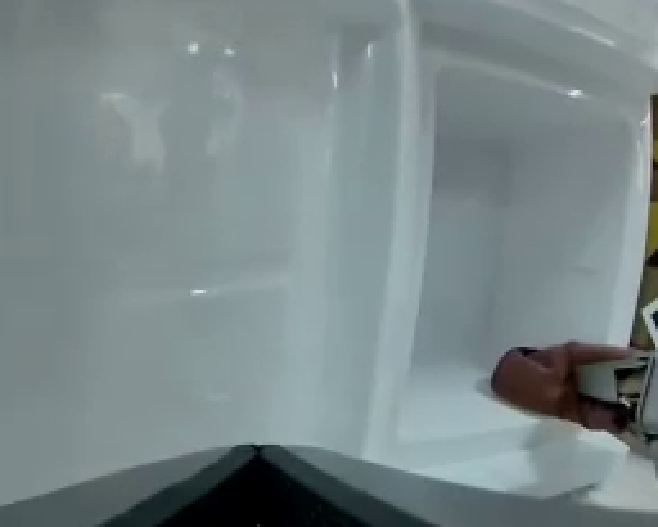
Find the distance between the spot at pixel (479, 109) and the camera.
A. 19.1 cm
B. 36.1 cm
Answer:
B.
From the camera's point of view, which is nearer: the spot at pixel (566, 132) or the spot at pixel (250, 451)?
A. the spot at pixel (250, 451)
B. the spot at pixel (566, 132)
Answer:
A.
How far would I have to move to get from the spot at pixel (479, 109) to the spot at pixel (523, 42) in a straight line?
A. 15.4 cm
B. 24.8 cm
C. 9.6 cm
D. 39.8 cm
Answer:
C.
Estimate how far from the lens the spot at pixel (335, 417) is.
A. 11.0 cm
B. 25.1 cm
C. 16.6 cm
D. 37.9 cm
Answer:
B.
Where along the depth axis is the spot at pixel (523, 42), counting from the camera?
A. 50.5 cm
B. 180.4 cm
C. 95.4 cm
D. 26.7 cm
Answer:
D.
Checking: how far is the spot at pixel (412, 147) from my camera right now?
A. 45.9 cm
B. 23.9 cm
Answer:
B.
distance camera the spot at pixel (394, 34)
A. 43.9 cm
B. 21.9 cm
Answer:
B.
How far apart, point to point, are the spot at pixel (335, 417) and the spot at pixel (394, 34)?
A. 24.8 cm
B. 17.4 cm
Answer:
A.
